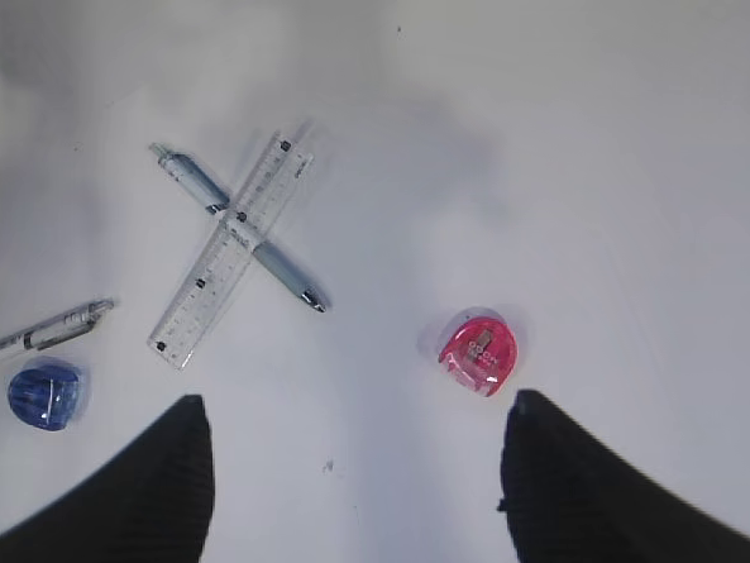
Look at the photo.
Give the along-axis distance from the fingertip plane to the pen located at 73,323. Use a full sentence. Along where the gripper points, the separation between its tips and the pen located at 73,323 is 25.4 centimetres.
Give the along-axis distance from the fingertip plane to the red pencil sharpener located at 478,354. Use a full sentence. Along where the gripper points, the separation between its tips and the red pencil sharpener located at 478,354 is 19.3 centimetres.
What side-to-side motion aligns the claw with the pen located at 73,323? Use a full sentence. The TCP must translate sideways to align with the pen located at 73,323, by 17.2 centimetres to the left.
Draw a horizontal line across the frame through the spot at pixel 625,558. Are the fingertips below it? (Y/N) N.
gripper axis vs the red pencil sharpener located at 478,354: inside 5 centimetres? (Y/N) N.
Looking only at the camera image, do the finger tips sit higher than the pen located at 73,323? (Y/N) N.
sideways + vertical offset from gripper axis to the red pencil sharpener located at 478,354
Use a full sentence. To line the gripper up with the red pencil sharpener located at 478,354 in its own frame, it should move 7.3 centimetres to the right and 10.6 centimetres down.
